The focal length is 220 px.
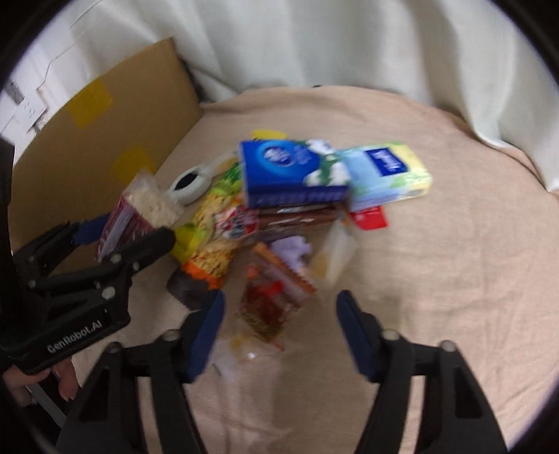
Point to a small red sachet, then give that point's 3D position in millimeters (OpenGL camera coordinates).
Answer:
(269,304), at (-5, -33, -102)

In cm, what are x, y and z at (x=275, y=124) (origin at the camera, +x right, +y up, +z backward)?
(-0.5, 13.5, -23.5)

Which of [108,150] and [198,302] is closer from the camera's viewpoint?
[198,302]

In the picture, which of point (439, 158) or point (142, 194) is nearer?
point (142, 194)

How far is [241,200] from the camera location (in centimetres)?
15.5

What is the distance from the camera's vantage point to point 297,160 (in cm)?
13.2

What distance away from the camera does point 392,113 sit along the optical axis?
20.3cm

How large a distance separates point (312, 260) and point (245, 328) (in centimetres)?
6.4

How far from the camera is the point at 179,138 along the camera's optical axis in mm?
268

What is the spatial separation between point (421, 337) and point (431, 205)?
0.345 feet

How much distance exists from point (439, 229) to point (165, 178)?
289 mm

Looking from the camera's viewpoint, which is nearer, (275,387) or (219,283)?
(275,387)

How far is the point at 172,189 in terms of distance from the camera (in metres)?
0.192

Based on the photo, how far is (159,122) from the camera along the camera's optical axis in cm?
22.2

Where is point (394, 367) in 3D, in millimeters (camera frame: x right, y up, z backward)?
(39, -44, -55)

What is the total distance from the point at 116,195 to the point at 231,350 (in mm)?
210

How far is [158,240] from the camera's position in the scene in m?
0.115

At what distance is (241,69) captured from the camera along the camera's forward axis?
0.224 m
